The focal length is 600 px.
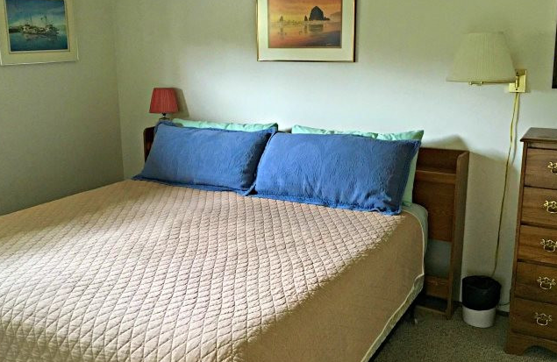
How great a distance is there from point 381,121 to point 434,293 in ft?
3.25

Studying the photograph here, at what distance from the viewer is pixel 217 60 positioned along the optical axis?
12.6 feet

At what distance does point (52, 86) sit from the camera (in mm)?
3766

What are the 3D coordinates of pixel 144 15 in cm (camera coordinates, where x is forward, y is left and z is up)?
(403, 92, 113)

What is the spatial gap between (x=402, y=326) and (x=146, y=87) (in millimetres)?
2339

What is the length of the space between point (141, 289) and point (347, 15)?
6.67ft

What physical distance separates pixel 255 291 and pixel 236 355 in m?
0.40

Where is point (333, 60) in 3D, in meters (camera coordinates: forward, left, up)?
(3.45, -0.32, 0.70)

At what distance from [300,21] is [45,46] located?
5.25 ft

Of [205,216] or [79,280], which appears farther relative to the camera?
[205,216]

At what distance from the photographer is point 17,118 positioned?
3572 millimetres

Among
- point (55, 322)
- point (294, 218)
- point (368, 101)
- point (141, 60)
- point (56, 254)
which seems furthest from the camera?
point (141, 60)

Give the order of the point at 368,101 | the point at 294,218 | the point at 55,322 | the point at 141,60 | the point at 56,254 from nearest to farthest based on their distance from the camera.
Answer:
1. the point at 55,322
2. the point at 56,254
3. the point at 294,218
4. the point at 368,101
5. the point at 141,60

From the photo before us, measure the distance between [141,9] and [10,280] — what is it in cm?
243

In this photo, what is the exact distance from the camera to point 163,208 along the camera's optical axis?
3087 millimetres

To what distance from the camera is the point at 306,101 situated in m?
3.60

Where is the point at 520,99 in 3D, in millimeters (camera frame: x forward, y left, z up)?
(3014, -1207, 408)

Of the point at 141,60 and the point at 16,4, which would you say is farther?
the point at 141,60

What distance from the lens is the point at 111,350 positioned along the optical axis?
1753mm

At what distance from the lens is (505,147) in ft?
10.2

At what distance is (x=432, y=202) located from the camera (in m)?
3.18

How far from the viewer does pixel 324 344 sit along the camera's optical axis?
1.97m

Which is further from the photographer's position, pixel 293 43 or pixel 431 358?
pixel 293 43
